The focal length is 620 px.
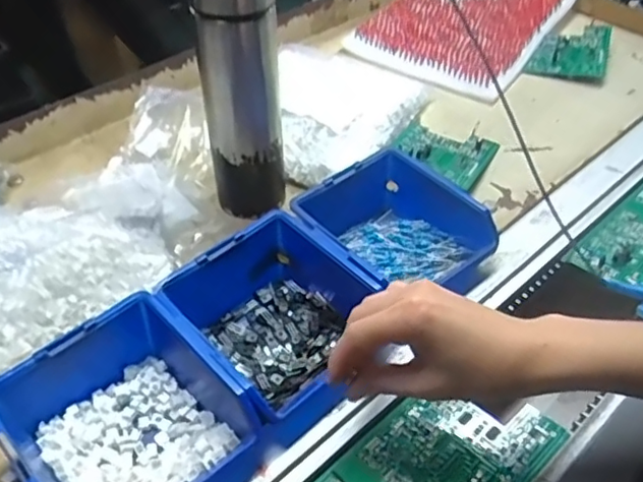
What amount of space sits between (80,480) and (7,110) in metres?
1.949

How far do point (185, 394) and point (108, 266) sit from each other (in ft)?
0.407

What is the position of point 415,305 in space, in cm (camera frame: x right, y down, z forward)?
(5.0, 3.4, 32.4)

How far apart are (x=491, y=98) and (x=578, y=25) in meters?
0.278

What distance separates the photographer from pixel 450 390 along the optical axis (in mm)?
333

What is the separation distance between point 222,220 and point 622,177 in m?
0.378

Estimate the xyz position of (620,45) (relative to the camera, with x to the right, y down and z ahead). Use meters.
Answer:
(0.383, -0.251, 0.770)

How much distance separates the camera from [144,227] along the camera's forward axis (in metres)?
0.509

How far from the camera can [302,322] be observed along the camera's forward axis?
46.5 cm

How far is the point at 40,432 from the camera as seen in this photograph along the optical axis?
0.403 meters

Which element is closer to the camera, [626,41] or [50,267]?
[50,267]

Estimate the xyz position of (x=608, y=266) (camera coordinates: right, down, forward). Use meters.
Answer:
(0.235, 0.021, 0.491)

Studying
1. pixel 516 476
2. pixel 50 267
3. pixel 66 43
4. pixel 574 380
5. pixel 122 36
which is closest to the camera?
pixel 574 380

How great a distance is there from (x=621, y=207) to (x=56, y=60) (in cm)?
190.3

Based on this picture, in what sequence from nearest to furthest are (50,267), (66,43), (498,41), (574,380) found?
1. (574,380)
2. (50,267)
3. (498,41)
4. (66,43)

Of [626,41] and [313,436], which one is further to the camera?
[626,41]

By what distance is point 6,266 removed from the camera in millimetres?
482

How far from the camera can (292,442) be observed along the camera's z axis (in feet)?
1.287

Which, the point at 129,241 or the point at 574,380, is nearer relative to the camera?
the point at 574,380

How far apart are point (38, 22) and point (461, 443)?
6.439 feet

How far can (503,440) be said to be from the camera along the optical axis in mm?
391

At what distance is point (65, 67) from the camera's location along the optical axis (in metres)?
2.011

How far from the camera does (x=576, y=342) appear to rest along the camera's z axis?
326 mm
